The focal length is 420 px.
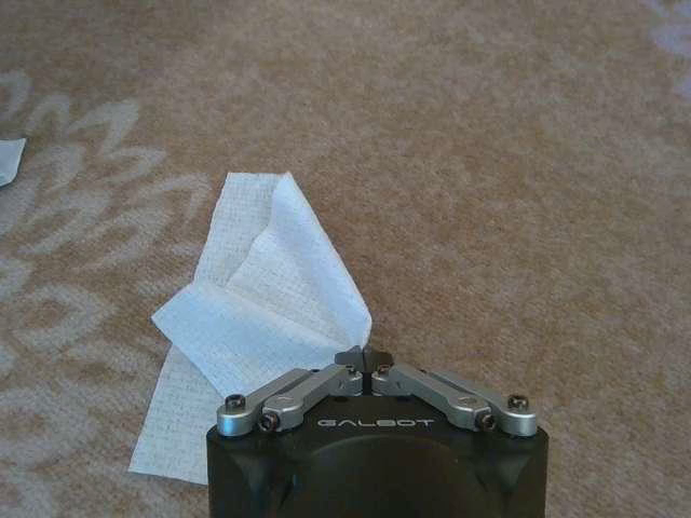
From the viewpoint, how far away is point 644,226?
0.849 feet

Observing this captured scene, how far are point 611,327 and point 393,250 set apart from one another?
12.6 cm

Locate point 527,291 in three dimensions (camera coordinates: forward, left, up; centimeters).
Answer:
(23.6, -10.4, -1.6)

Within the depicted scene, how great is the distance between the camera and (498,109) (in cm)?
30.3

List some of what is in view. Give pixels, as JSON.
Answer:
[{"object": "paper", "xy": [259, 308]}]

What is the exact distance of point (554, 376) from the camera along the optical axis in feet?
0.707

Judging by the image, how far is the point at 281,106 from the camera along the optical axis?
294 millimetres

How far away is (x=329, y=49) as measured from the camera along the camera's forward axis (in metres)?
0.322

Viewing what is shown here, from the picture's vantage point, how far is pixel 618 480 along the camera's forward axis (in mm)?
195

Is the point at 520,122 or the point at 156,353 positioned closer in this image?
the point at 156,353

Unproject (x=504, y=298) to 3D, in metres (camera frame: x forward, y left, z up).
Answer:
(0.234, -0.091, -0.020)

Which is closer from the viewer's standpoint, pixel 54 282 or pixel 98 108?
pixel 54 282

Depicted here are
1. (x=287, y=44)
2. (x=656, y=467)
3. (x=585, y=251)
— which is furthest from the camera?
(x=287, y=44)

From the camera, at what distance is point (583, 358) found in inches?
8.66

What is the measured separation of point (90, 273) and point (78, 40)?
0.211 metres

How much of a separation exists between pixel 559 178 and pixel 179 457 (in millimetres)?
272

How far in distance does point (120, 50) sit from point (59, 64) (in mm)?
45

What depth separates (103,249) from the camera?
0.240 m
